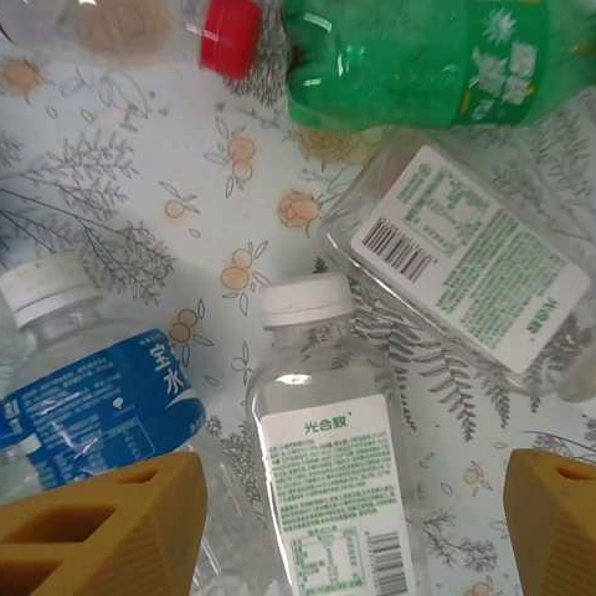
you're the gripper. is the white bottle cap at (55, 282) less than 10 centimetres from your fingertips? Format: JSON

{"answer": false}

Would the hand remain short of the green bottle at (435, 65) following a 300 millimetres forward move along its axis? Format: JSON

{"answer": false}

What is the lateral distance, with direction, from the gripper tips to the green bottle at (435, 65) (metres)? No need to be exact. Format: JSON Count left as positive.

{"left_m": -0.03}

